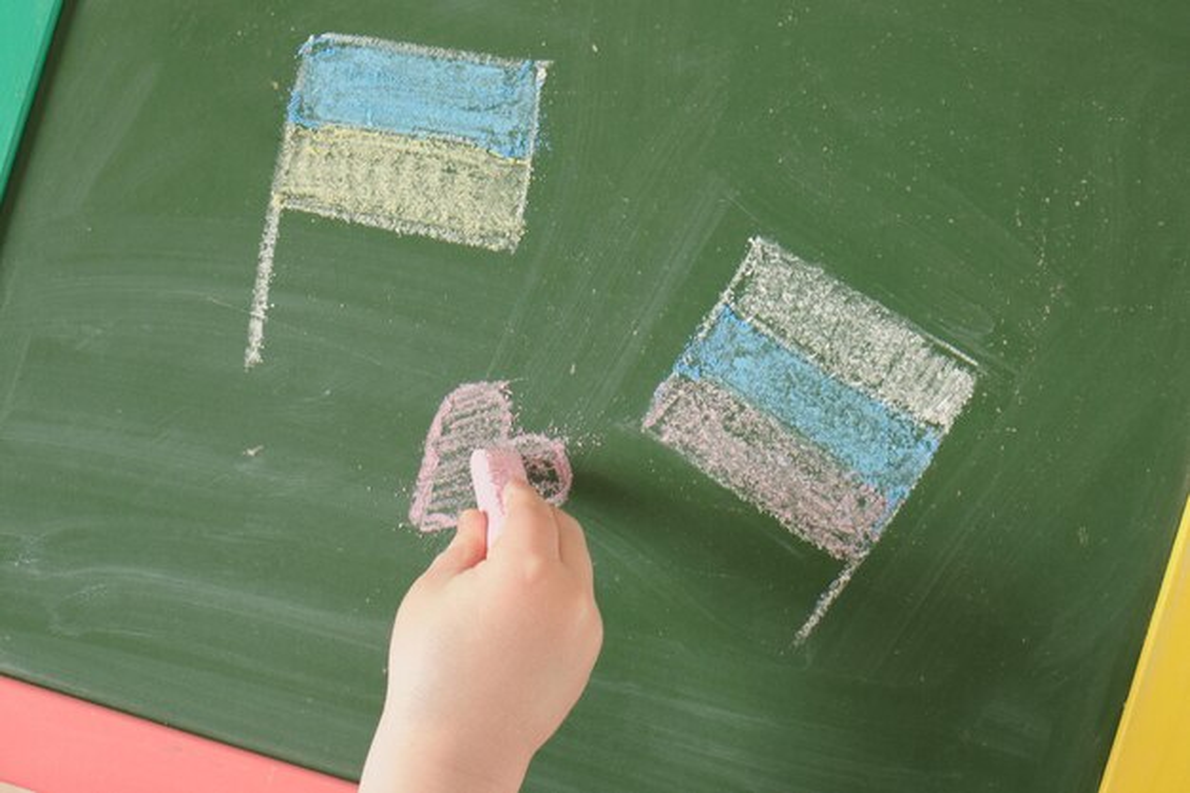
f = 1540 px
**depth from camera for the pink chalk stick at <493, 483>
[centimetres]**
Around 43.8 cm

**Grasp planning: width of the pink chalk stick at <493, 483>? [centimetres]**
Around 1.6 cm

